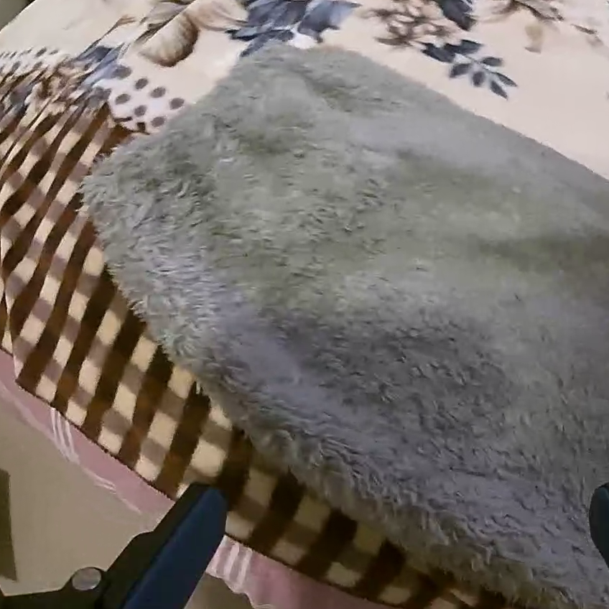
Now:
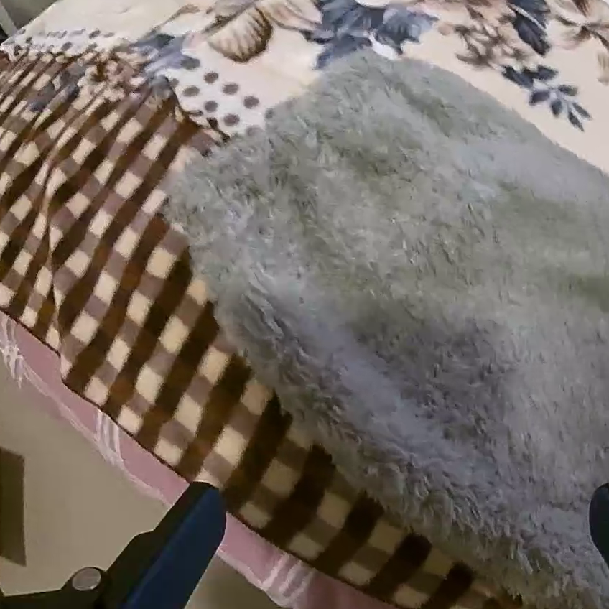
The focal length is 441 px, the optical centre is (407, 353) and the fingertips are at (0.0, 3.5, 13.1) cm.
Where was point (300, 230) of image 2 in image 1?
[201, 216]
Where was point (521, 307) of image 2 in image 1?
[428, 272]
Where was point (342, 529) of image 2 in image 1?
[269, 506]
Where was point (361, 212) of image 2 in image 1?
[257, 193]
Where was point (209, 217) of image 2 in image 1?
[112, 211]
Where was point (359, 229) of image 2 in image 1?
[254, 209]
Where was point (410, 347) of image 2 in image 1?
[310, 319]
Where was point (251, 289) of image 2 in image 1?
[146, 271]
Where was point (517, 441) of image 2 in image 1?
[428, 409]
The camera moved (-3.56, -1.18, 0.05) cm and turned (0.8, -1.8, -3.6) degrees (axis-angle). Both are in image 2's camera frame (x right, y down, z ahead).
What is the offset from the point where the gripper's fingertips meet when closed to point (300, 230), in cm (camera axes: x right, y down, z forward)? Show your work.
Match in image 1: (201, 216)
Lens distortion: too large to triangulate
Depth by eye ≈ 16.2 cm
Right of the camera ≈ -4.1 cm
Down from the camera ≈ -4.7 cm
Offset = (right, down, depth) - fingertips = (-4.1, -4.7, 16.2) - (0.0, 3.5, 13.1) = (-4.1, -8.2, 3.1) cm
Between the fingers? no
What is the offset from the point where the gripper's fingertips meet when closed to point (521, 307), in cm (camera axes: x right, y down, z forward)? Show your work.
Match in image 1: (428, 272)
Lens distortion: small
Without the rotation = (428, 272) rotated by (-0.8, 1.8, 3.6) degrees = (447, 280)
Parallax in x = 447 - 521 = -74 px
Pixels from centre = 447 - 407 = 40 px
Depth = (focal length × move right - pixels from centre × move ahead) / parallax = (441 × (-3.56) - 40 × 0.05) / (-74) = (-1569.96 - 2) / (-74) = -1571.96 / (-74) = 21.2 cm
Right of the camera ≈ 5.7 cm
Down from the camera ≈ -2.3 cm
Offset = (right, down, depth) - fingertips = (5.7, -2.3, 21.2) - (0.0, 3.5, 13.1) = (5.7, -5.8, 8.1) cm
Between the fingers? no
